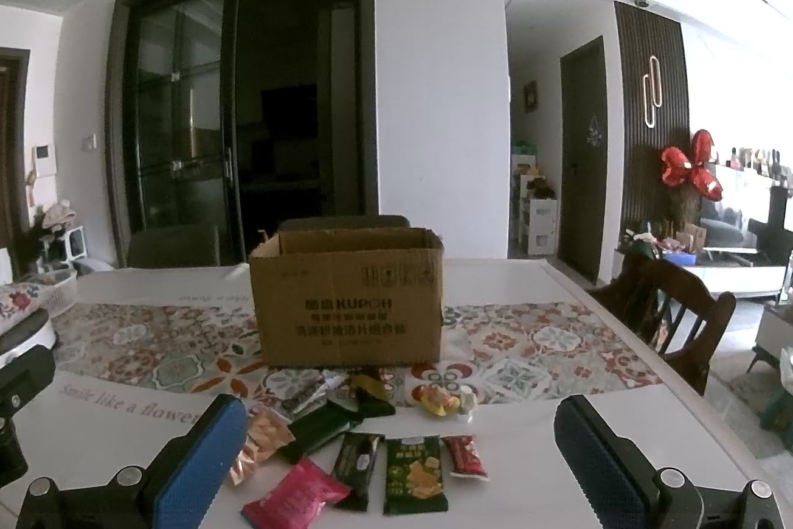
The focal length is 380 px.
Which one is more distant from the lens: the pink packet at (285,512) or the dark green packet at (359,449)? the dark green packet
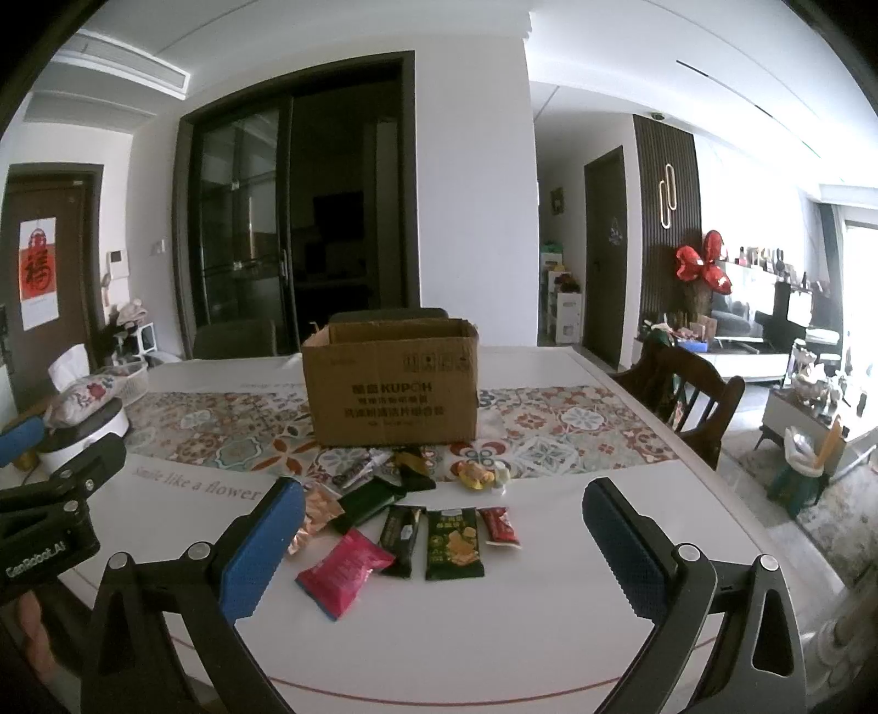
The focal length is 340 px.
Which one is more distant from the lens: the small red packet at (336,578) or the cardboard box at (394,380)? the cardboard box
